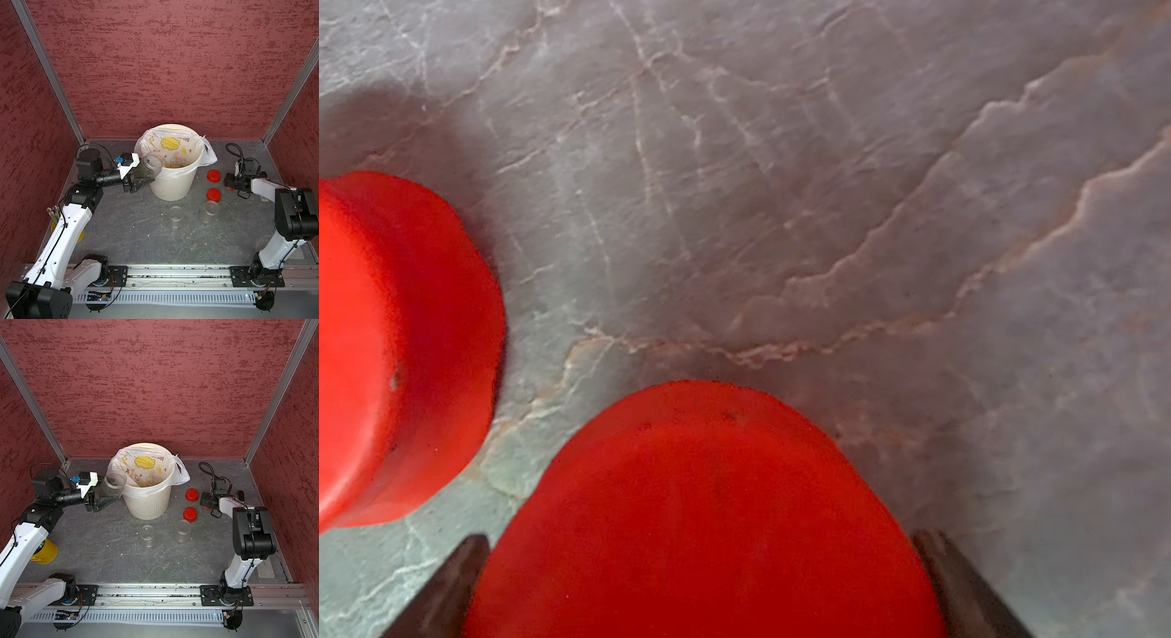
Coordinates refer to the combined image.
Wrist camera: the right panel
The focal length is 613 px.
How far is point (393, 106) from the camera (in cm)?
14.2
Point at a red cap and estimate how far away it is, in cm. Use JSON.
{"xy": [699, 637], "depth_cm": 6.6}
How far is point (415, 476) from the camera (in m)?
0.116
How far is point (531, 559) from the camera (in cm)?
7.4
